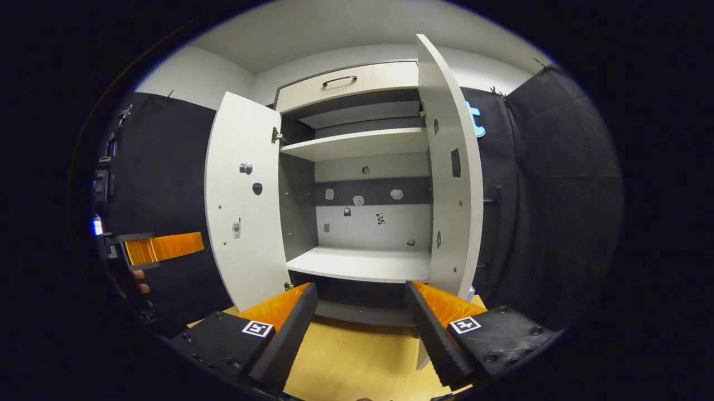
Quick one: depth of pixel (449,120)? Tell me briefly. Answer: Around 197 millimetres.
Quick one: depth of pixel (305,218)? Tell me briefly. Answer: Around 787 millimetres.
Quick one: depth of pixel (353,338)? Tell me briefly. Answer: Around 518 millimetres.
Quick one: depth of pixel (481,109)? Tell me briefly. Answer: Around 634 millimetres.
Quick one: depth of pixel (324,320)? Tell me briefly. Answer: Around 641 millimetres.
